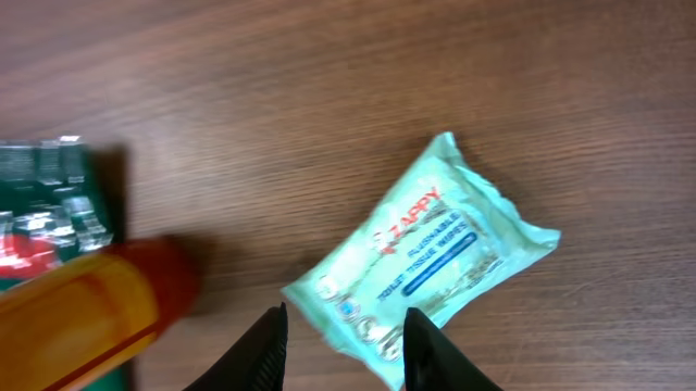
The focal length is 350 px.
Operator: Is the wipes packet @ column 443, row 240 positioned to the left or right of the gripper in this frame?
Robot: It's right for the wipes packet @ column 443, row 240.
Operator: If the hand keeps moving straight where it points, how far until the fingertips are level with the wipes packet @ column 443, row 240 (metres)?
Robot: About 0.08 m along the axis.
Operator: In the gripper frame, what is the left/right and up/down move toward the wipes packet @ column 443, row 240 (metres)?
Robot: Shift 0.05 m to the right and 0.02 m down.
